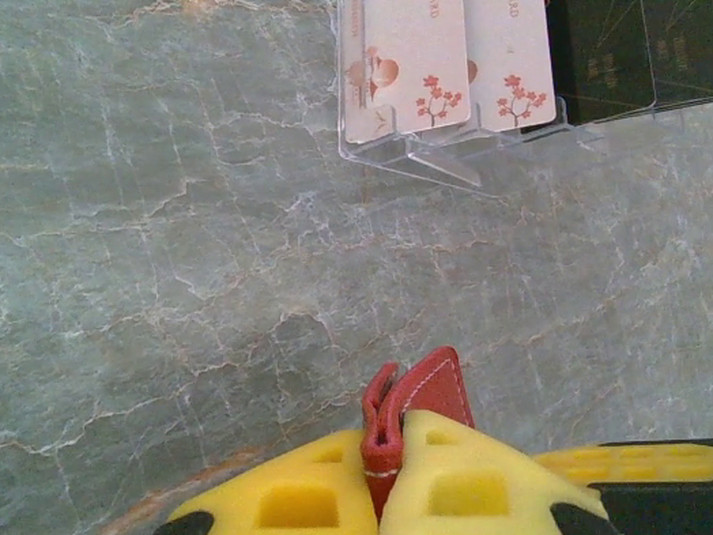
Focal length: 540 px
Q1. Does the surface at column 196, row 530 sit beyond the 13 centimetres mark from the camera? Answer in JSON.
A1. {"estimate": false}

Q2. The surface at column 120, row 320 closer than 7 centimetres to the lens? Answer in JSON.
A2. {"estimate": false}

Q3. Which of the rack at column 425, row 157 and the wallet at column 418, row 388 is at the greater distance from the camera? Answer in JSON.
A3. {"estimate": "rack"}

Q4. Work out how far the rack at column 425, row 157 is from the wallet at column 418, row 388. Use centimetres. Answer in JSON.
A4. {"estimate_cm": 14.4}

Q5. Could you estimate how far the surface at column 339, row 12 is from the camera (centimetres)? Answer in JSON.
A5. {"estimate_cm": 24.1}

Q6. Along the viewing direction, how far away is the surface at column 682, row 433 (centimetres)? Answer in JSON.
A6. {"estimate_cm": 36.1}

